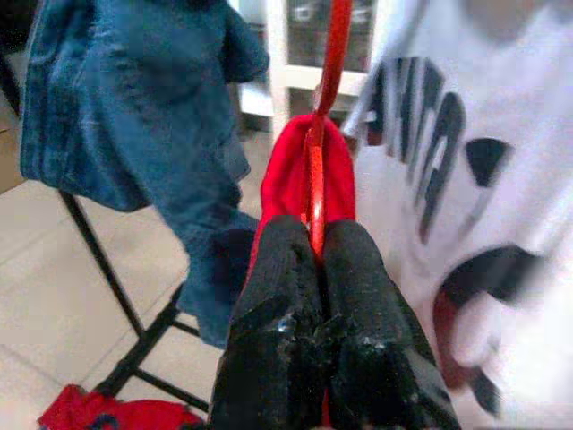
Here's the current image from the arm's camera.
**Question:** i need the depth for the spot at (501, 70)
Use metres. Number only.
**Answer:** 0.211

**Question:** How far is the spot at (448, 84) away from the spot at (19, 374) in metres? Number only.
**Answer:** 1.089

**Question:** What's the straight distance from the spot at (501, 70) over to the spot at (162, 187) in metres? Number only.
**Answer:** 0.249

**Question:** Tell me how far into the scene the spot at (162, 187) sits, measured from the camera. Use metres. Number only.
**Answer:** 0.289

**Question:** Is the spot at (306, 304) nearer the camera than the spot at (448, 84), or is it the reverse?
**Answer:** spot at (306, 304)

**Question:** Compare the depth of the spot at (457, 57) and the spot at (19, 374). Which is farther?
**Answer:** spot at (19, 374)

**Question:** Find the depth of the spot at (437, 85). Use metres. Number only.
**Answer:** 0.274

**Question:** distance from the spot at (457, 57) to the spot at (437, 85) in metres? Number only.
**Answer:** 0.027

